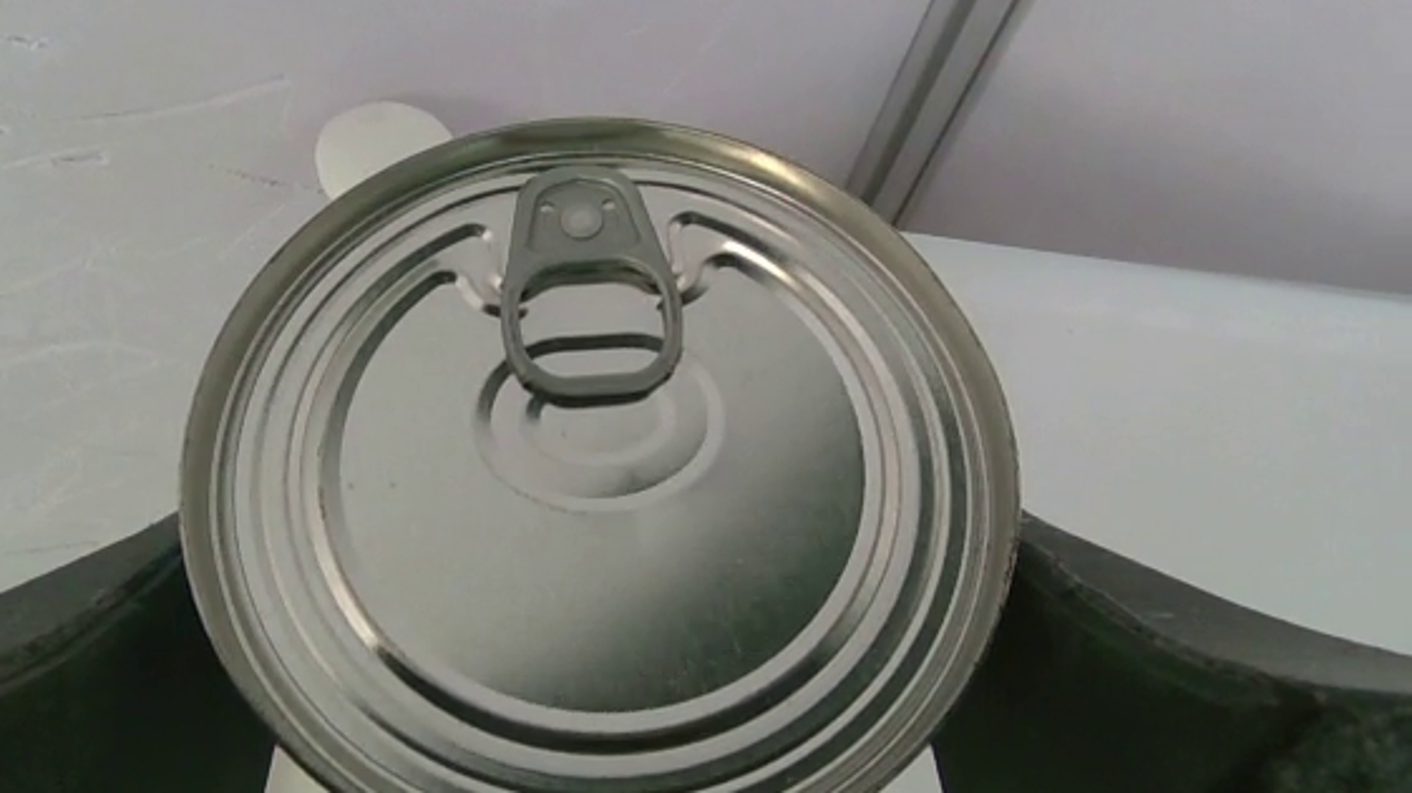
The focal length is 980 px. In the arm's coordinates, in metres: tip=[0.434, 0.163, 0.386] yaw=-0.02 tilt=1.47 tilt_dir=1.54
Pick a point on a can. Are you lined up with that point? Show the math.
Can: pixel (602, 494)
Going straight down, the gripper lands at: (599, 478)
Gap right in the picture ≈ -0.004 m
Gap up in the picture ≈ -0.025 m
Picture right, in the arm's axes = (cos(yaw), sin(yaw)) = (cos(-0.02), sin(-0.02)) = (1.000, -0.020)
Picture up, in the arm's axes = (-sin(yaw), cos(yaw)) = (0.020, 1.000)
Move = gap right × picture right + gap up × picture up = -0.004 × (1.000, -0.020) + (-0.025) × (0.020, 1.000) = (-0.005, -0.025) m
Goal = tip + move = (0.434, 0.163) + (-0.005, -0.025) = (0.429, 0.138) m
Length of the move = √((-0.005)² + (-0.025)²) = 0.025 m
Lined up (within 0.02 m)? 0.025 ≥ 0.02, so no
